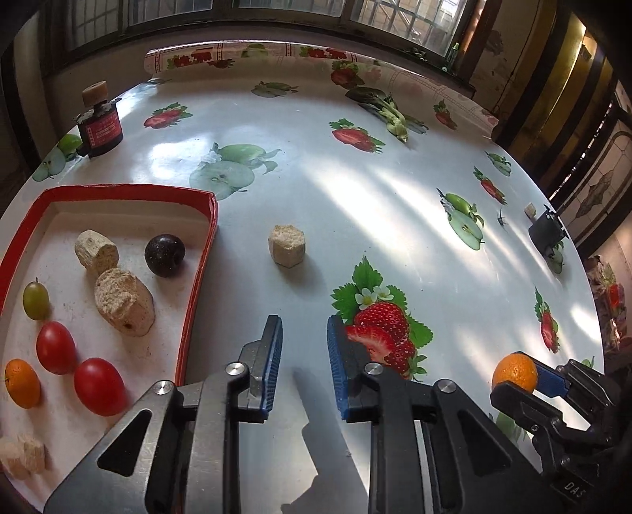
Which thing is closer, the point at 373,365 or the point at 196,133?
the point at 373,365

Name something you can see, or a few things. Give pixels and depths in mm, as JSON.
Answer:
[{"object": "beige chunk", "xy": [287, 245], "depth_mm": 154}, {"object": "red tray", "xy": [197, 273], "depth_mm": 120}]

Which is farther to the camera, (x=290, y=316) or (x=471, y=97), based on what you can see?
(x=471, y=97)

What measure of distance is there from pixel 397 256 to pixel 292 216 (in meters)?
0.092

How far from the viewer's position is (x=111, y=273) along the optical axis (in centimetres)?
10.9

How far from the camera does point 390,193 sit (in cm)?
23.4

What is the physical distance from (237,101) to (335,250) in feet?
0.965

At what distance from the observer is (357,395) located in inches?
2.65

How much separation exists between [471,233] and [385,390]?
0.816 ft

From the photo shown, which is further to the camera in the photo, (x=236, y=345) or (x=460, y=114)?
(x=460, y=114)

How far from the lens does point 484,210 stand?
0.271 meters

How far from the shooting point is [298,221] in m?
0.190

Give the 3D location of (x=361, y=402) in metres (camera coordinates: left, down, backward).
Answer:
(-0.018, 0.044, -0.065)

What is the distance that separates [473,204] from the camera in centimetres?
27.0

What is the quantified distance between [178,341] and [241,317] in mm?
42

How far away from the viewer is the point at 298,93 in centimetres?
36.0

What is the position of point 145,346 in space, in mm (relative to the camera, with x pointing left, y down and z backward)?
(95, 52, -117)

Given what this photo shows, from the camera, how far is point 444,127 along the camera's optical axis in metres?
0.433
